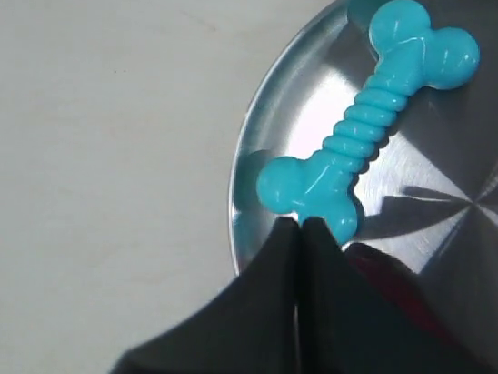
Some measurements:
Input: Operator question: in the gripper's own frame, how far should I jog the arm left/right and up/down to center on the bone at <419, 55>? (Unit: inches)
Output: Right: 2.5 in, then up: 1.3 in.
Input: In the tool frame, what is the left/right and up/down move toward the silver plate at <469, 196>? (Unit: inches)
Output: Right: 3.6 in, then down: 1.4 in.
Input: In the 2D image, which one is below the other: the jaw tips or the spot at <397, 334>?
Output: The spot at <397, 334>.
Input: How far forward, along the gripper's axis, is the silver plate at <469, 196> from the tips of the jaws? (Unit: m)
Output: 0.102 m.
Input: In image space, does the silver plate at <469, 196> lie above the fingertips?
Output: Yes.
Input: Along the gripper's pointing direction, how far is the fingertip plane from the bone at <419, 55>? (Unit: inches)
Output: 4.7 in.
